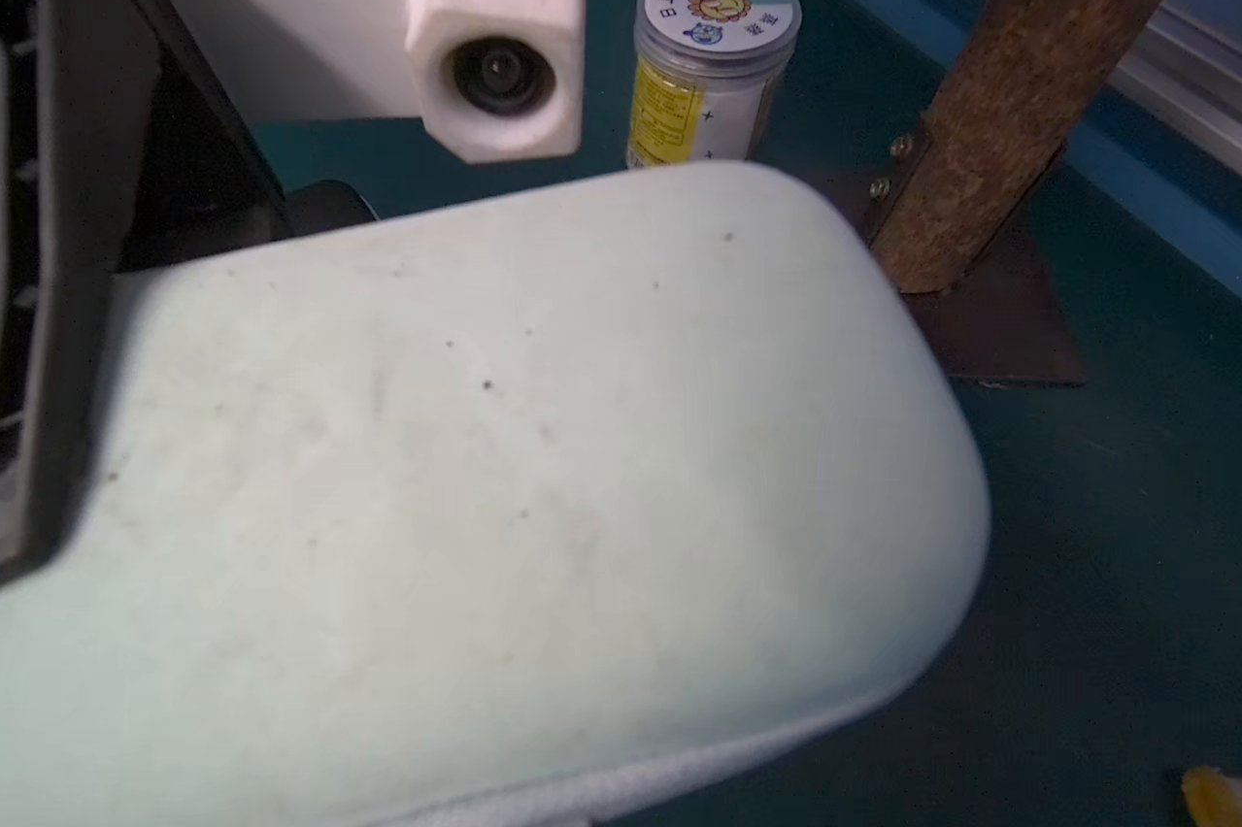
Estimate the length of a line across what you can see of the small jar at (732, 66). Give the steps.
Physical size ≈ 7.7 cm
Edge pixels: (636, 63), (785, 69)
Apparent size = √((785 − 636)² + (69 − 63)²) = 149 px
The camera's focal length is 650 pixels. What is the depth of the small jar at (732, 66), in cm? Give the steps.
Distance from the camera = focal length × physical size / apparent size = 650 × 7.7 / 149 = 33.6 cm
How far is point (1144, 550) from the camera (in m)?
0.287
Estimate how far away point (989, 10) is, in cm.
25.2
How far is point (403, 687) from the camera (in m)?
0.069
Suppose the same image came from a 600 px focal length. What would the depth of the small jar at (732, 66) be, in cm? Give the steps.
Distance from the camera = focal length × physical size / apparent size = 600 × 7.7 / 149 = 31.0 cm
